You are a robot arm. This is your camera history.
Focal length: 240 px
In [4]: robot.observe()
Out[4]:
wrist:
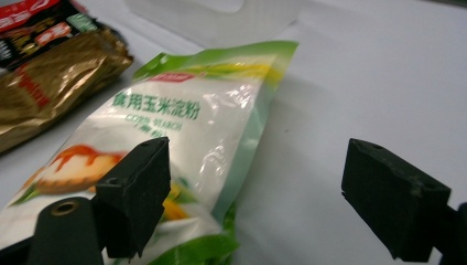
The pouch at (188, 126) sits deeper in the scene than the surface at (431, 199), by 8.3 centimeters.
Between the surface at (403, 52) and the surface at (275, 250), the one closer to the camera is the surface at (275, 250).
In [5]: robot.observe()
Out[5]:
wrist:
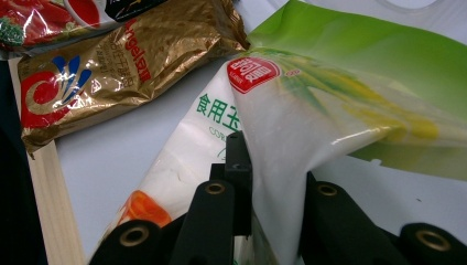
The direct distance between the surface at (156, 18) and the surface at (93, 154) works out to 11.5 centimeters.
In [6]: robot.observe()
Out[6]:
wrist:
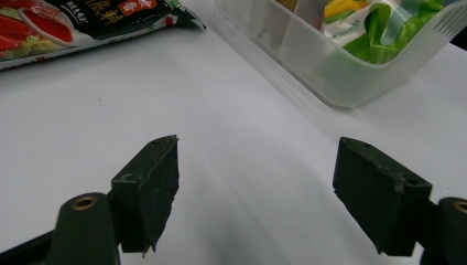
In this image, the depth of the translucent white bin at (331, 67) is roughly 18.4 centimeters.
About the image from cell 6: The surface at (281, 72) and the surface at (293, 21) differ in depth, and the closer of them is the surface at (293, 21).
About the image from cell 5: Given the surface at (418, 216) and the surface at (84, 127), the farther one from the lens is the surface at (84, 127).
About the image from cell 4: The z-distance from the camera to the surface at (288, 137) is 18.2 centimeters.
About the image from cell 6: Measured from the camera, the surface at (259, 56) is 24.1 centimeters away.
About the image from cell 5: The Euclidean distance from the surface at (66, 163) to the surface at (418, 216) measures 23.9 centimeters.
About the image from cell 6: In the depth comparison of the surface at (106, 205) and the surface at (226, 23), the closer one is the surface at (106, 205).
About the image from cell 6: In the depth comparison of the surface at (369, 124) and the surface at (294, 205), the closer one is the surface at (294, 205).
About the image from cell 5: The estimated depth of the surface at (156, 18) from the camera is 18.4 centimeters.
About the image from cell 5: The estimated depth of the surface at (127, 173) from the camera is 17.2 centimeters.
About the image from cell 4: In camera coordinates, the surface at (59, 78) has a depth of 19.5 centimeters.
